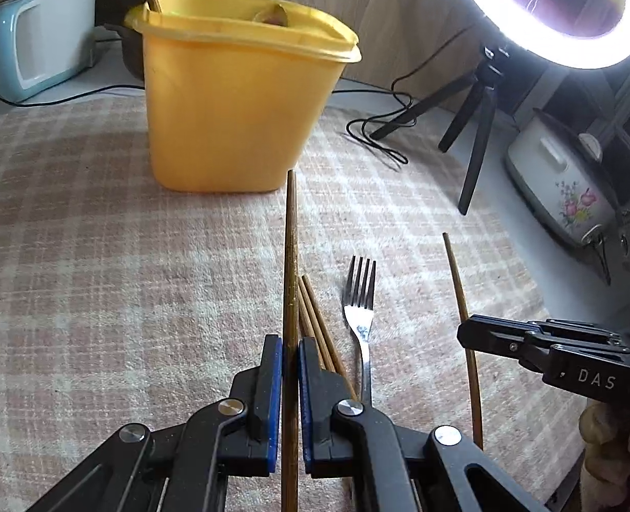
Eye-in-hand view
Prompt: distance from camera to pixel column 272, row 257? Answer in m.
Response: about 0.226 m

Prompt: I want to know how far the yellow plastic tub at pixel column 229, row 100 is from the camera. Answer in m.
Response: about 0.168 m

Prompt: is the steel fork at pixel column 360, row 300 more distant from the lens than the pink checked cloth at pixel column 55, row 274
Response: yes

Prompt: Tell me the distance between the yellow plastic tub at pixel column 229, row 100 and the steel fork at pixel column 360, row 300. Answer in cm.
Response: about 16.4 cm

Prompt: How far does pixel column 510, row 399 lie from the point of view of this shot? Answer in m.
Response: about 0.228 m

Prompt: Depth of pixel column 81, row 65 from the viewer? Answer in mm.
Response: about 276 mm

